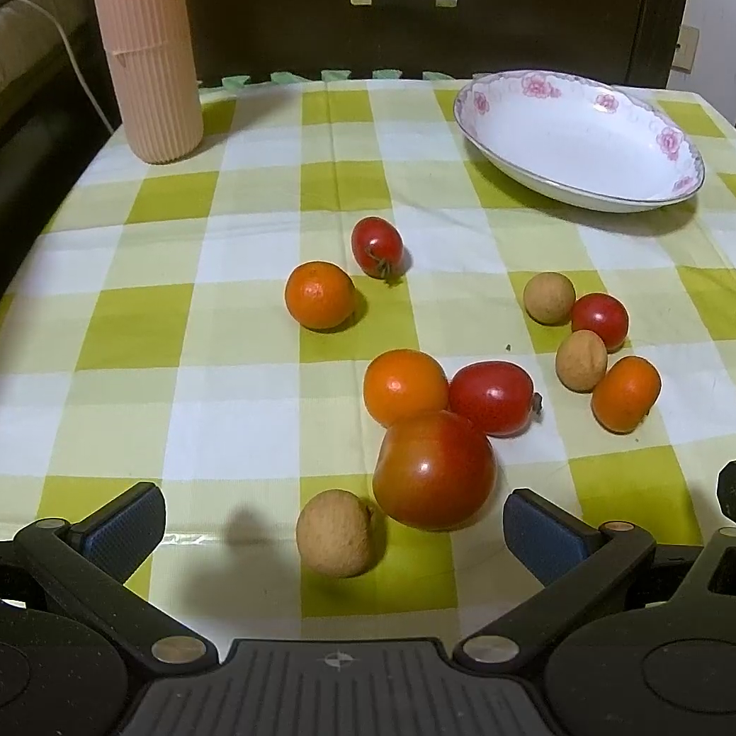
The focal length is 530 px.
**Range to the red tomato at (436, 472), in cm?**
around 16.9 centimetres

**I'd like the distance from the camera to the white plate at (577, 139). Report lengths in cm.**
around 34.5 centimetres

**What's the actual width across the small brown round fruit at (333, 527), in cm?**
around 2.5 centimetres

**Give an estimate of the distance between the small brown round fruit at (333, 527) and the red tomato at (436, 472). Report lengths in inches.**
around 1.5 inches

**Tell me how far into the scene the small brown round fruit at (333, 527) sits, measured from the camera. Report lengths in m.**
around 0.168 metres

